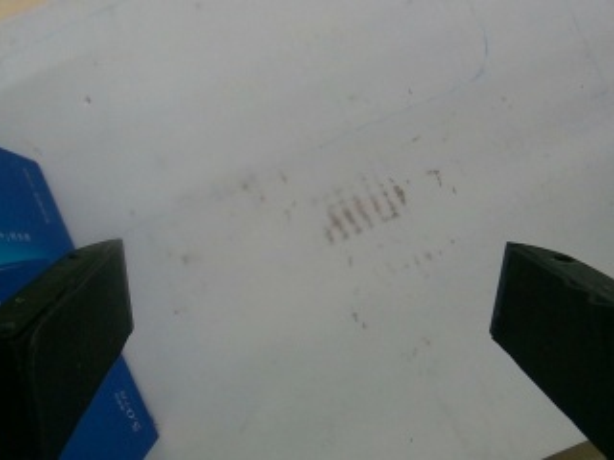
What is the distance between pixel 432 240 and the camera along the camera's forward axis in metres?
0.346

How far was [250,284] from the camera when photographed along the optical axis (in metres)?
0.333

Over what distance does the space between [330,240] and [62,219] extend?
0.220 meters

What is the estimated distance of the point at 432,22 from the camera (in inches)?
13.87

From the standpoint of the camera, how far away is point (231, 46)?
338 mm

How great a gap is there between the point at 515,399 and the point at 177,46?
1.306ft

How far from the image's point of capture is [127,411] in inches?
11.54

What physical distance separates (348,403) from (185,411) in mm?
131

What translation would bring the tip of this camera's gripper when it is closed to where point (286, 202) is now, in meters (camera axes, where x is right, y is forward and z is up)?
(-0.017, 0.224, 0.029)

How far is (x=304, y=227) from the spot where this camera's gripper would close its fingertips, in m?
0.225

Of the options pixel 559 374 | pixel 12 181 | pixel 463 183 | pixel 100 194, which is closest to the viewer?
pixel 559 374

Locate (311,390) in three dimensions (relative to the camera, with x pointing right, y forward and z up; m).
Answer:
(0.003, 0.334, -0.128)

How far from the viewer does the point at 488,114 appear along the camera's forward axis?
0.353 meters

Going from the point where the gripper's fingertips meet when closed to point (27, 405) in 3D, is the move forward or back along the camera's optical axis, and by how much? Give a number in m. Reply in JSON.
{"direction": "back", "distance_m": 0.056}

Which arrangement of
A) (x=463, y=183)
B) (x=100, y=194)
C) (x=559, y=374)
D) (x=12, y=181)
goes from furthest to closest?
(x=463, y=183) → (x=100, y=194) → (x=12, y=181) → (x=559, y=374)

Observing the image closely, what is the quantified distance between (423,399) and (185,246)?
8.96 inches

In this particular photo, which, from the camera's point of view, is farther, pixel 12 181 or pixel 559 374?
pixel 12 181

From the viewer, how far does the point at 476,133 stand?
35.2 centimetres

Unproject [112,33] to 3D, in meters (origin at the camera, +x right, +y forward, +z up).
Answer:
(-0.163, 0.331, 0.165)

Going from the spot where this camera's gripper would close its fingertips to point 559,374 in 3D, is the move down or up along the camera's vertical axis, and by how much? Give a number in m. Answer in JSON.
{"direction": "down", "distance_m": 0.020}

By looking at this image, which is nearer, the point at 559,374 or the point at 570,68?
the point at 559,374

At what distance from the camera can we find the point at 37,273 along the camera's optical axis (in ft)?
0.832

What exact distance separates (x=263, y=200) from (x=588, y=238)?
10.39 inches

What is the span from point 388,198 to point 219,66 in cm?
17.6

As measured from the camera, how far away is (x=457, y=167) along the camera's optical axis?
350 millimetres

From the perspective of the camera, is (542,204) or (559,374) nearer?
(559,374)

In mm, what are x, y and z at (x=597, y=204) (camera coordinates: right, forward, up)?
(234, 358, 21)
